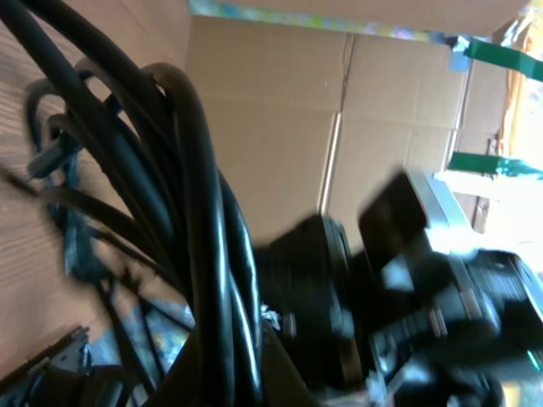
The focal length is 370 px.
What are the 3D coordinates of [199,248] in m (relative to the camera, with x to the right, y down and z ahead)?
(-0.014, 0.009, 0.072)

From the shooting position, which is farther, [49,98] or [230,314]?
[49,98]

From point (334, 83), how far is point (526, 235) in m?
0.652

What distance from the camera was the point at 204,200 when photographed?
0.074 metres

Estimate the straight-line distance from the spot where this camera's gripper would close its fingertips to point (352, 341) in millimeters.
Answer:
110

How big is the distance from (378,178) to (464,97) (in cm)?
30.3

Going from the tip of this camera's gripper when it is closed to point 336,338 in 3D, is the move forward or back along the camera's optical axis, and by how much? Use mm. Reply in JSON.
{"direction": "forward", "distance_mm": 90}

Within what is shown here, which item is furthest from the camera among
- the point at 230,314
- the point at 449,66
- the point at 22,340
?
the point at 449,66

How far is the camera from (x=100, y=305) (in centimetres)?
70.8

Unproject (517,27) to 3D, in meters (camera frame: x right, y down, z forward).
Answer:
(0.628, -0.452, 0.991)

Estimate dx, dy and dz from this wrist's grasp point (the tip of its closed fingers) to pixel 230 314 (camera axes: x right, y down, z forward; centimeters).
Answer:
(0.1, -1.2, -2.3)

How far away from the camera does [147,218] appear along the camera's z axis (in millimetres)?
81

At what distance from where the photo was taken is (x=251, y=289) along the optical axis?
0.265ft

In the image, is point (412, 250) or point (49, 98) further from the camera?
point (49, 98)

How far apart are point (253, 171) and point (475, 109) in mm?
606

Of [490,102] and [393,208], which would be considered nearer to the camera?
[393,208]

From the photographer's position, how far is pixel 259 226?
1.038 m

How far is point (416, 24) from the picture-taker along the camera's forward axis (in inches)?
37.23

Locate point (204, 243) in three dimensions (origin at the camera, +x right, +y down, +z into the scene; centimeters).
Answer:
(-1.4, 0.8, 7.2)

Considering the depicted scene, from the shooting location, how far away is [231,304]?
0.073 metres

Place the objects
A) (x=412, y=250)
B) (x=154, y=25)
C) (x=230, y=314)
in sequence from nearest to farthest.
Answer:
(x=230, y=314), (x=412, y=250), (x=154, y=25)

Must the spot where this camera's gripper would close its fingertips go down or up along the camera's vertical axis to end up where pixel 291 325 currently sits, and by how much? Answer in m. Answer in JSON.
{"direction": "down", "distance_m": 0.027}

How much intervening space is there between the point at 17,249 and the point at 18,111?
17.3cm

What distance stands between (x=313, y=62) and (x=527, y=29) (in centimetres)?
54.4

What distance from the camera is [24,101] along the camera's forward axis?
1.353ft

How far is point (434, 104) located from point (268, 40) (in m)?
0.479

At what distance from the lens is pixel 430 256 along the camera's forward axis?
0.528 feet
